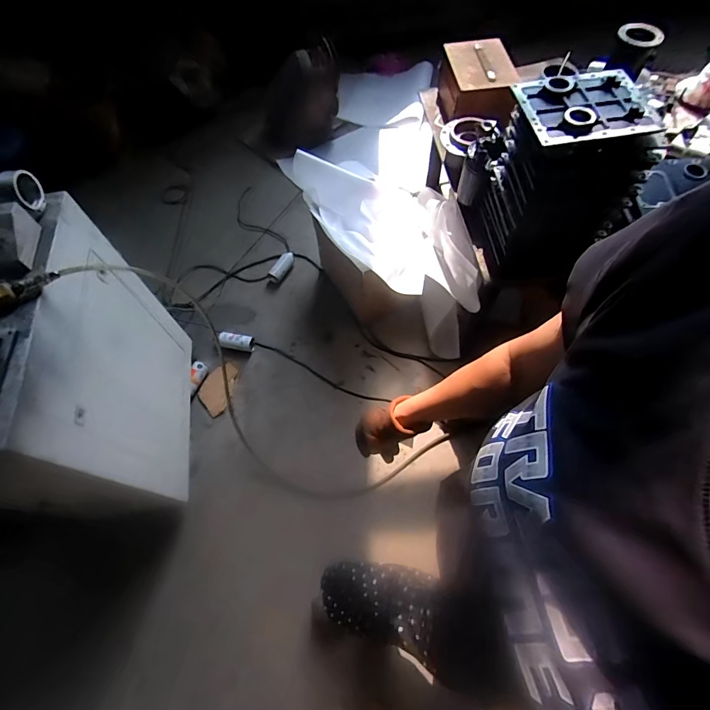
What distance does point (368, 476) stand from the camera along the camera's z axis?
4.195ft

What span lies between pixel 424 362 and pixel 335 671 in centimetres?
99.5

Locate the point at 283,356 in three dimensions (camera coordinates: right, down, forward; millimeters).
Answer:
(-284, 6, 1537)

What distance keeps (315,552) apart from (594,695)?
1.119 m

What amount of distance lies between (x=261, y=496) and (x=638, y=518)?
1.177 meters

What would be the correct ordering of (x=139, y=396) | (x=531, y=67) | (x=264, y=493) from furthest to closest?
1. (x=531, y=67)
2. (x=264, y=493)
3. (x=139, y=396)

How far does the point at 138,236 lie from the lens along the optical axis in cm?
210.5

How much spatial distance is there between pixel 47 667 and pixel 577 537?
204.0 cm

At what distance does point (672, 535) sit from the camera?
16.8cm

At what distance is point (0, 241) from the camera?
0.745 meters

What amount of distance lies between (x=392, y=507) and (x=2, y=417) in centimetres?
100.2

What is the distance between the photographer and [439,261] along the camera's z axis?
4.092ft

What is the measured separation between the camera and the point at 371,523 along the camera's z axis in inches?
48.36

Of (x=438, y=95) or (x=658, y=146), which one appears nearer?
(x=658, y=146)

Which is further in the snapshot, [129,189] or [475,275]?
[129,189]

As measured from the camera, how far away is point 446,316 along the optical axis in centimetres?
133.8

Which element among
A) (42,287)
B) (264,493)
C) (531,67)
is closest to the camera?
(42,287)

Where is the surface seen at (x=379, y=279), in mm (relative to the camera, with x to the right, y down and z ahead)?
(75, -232, 1196)

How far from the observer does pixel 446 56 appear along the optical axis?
4.208 ft

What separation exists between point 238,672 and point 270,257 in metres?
1.505

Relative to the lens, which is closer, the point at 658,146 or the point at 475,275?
the point at 658,146

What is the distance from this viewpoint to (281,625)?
1.134 meters

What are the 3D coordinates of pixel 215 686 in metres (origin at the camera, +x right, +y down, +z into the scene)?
(-0.378, 0.896, 1.048)
